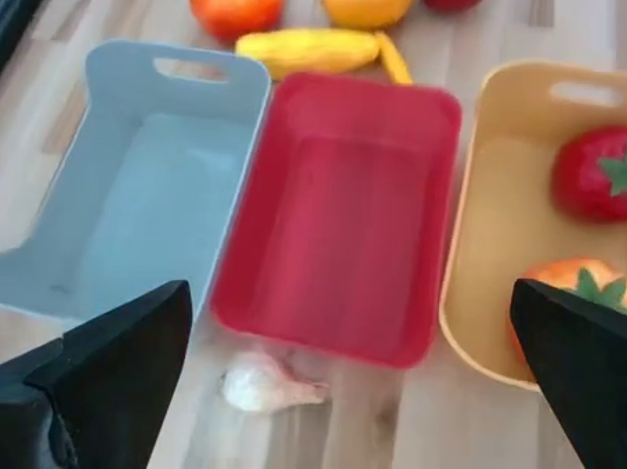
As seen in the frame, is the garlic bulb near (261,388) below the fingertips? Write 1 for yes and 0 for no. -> 1
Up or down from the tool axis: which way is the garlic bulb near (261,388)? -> down
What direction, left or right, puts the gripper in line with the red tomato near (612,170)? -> right
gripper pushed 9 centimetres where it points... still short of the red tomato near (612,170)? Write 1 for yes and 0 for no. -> 1
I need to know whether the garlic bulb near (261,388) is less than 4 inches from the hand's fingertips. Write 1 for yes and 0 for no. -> 0
